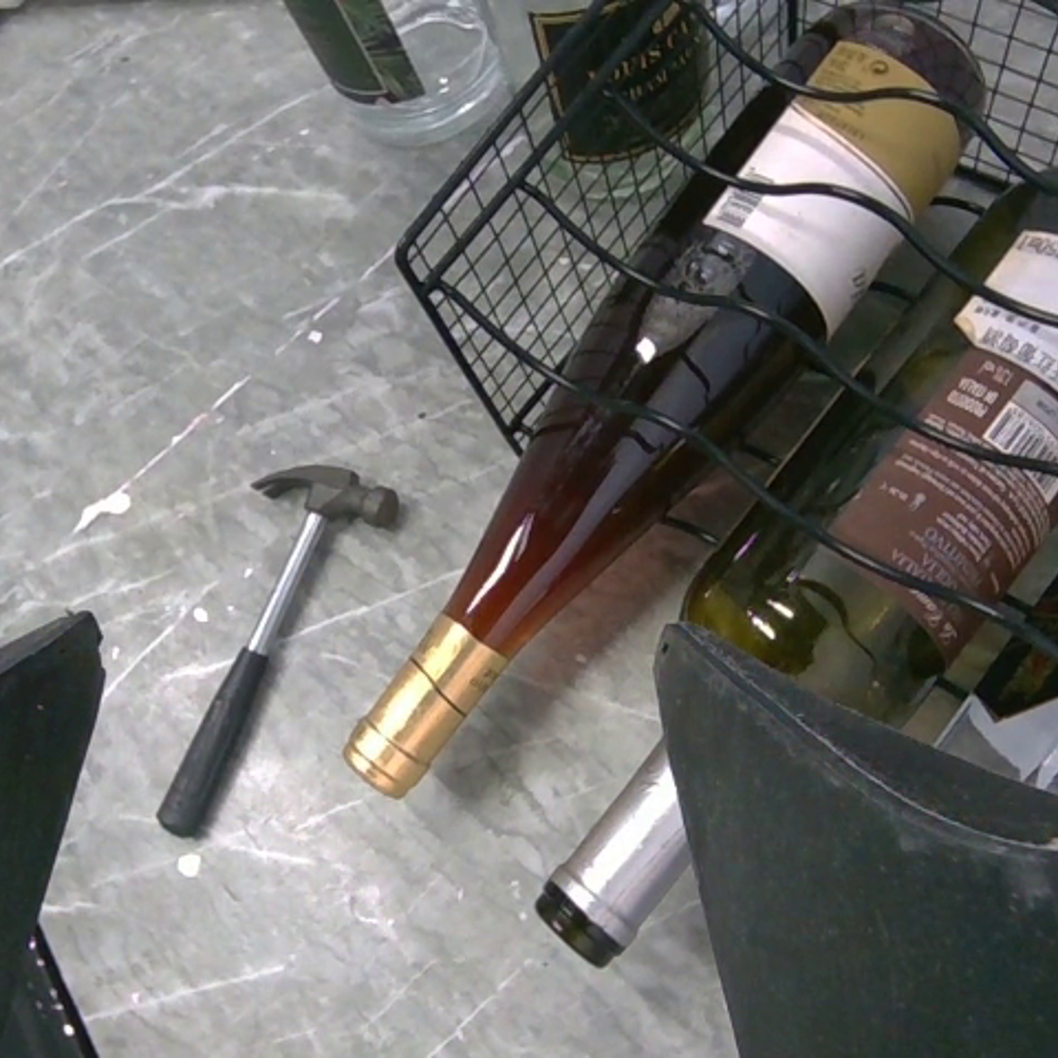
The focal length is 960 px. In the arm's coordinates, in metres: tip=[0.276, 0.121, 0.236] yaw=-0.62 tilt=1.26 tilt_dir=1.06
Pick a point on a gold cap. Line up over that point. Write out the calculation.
Gold cap: at (452, 666)
Spot straight below the gripper: (602, 788)
Error right in the picture ≈ -0.040 m
Error up in the picture ≈ 0.037 m
Picture right, in the arm's axes = (cos(yaw), sin(yaw)) = (cos(-0.62), sin(-0.62)) = (0.814, -0.581)
Picture up, in the arm's axes = (-sin(yaw), cos(yaw)) = (0.581, 0.814)
Move = error right × picture right + error up × picture up = -0.040 × (0.814, -0.581) + 0.037 × (0.581, 0.814) = (-0.011, 0.053) m
Goal = tip + move = (0.276, 0.121) + (-0.011, 0.053) = (0.265, 0.174) m
Distance to move = √((-0.011)² + 0.053²) = 0.054 m
Already lined up (within 0.02 m)? 0.054 ≥ 0.02, so no
